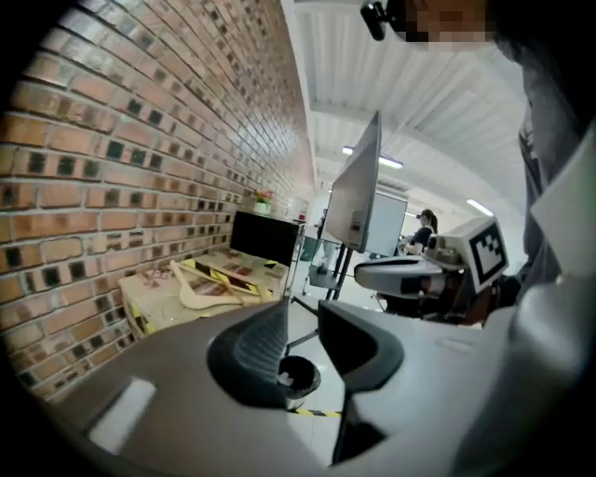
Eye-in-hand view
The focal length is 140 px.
Query: How far back is the point at x=204, y=214 relative to the point at x=235, y=299, as seen by the camera?
Result: about 0.6ft
Query: Depth of the point at x=292, y=136 from the viewer?
Result: about 4.6ft
Query: Which is further into the scene, the point at x=298, y=173 or the point at x=311, y=158?
Result: the point at x=311, y=158
Query: How much distance separates the camera from the point at x=247, y=343?
Result: about 0.2ft
Query: How far back from the lens is the point at x=399, y=144?
Result: about 7.4ft
Query: In three-dimensional space, how far apart are the point at x=399, y=144 and the point at x=298, y=173?
Result: about 7.4ft
